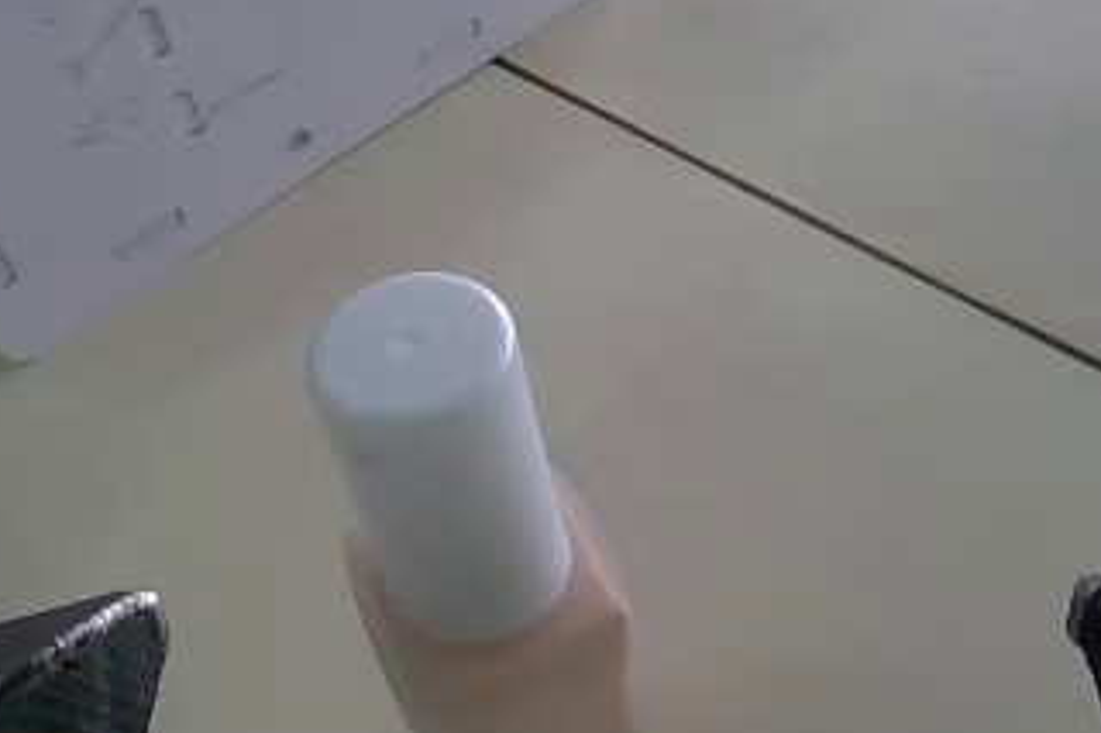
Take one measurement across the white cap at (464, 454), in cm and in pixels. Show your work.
True size: about 2.3 cm
Edge pixels: (348, 484), (538, 436)
Size in pixels = sqrt((538 - 348)^2 + (484 - 436)^2) = 196 px
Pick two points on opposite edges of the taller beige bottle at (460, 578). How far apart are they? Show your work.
True size: about 3.3 cm
Edge pixels: (365, 618), (590, 524)
Size in pixels = sqrt((590 - 365)^2 + (618 - 524)^2) = 244 px
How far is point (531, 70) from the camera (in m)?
0.355
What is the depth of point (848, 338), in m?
0.283
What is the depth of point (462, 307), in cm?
15.0
